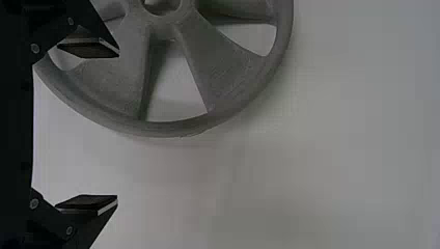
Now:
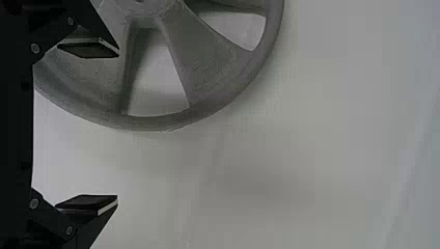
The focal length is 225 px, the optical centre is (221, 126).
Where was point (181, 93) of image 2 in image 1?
[198, 101]
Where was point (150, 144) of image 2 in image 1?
[168, 153]
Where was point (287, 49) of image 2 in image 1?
[301, 55]
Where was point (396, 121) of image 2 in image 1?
[424, 123]
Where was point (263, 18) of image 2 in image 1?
[273, 27]
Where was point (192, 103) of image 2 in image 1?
[209, 108]
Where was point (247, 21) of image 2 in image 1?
[259, 31]
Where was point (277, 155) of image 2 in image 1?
[299, 162]
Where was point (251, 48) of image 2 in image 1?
[265, 53]
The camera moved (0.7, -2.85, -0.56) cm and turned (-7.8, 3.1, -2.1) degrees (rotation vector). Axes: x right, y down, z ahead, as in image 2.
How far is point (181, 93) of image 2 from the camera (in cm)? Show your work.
In image 1: (198, 101)
Lens distortion: small
Without the rotation = (198, 101) rotated by (7.8, -3.1, 2.1) degrees = (186, 68)
Disparity in y = 68 - 93 = -25 px
Pixels from centre = 68 - 126 = -58 px
Depth = (focal length * move down - pixels from centre * move ahead) / disparity = (225 * (-2.85) - (-58) * (-0.56)) / (-25) = (-641.25 - 32.48) / (-25) = -673.73 / (-25) = 26.9 cm
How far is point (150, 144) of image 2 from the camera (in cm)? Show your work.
In image 1: (168, 153)
Lens distortion: small
Without the rotation = (168, 153) rotated by (7.8, -3.1, 2.1) degrees = (155, 120)
Disparity in y = 120 - 144 = -24 px
Pixels from centre = 120 - 126 = -6 px
Depth = (focal length * move down - pixels from centre * move ahead) / disparity = (225 * (-2.85) - (-6) * (-0.56)) / (-24) = (-641.25 - 3.36) / (-24) = -644.61 / (-24) = 26.9 cm
